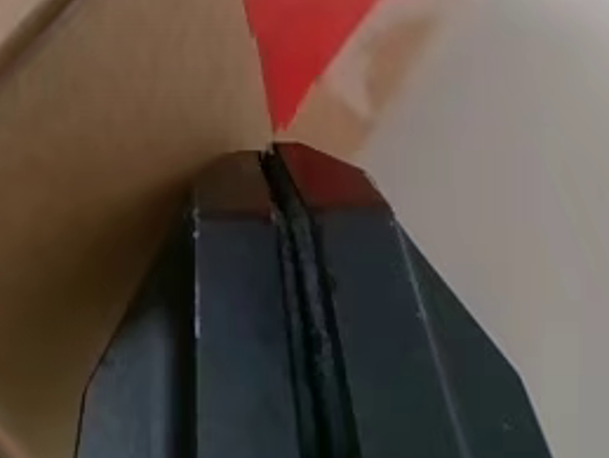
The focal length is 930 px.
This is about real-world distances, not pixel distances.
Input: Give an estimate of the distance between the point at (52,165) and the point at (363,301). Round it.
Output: approximately 0.03 m
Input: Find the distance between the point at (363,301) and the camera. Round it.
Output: approximately 0.07 m
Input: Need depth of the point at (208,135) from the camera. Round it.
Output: approximately 0.09 m
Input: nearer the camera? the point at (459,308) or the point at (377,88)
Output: the point at (459,308)
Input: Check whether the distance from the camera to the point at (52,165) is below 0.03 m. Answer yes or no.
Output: no
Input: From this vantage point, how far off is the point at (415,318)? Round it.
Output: approximately 0.07 m
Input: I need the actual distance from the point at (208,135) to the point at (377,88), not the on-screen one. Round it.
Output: approximately 0.05 m
